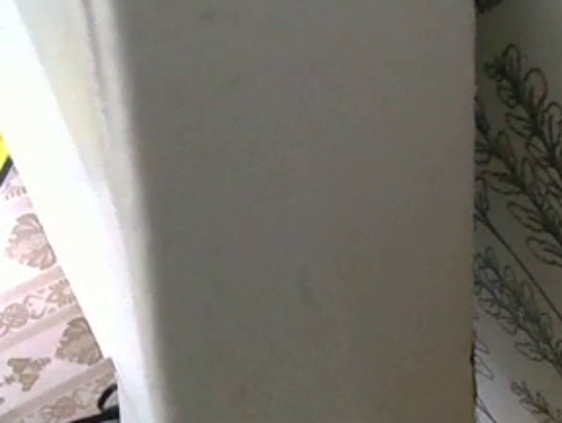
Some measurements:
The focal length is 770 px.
pixel (x=521, y=126) z-depth (meters):
0.07
pixel (x=159, y=312) distance from pixel (x=38, y=375) (meters):
0.88
more distant of pixel (x=545, y=263) / pixel (x=302, y=89):
pixel (x=545, y=263)
distance camera to pixel (x=38, y=375) (meters):
0.87
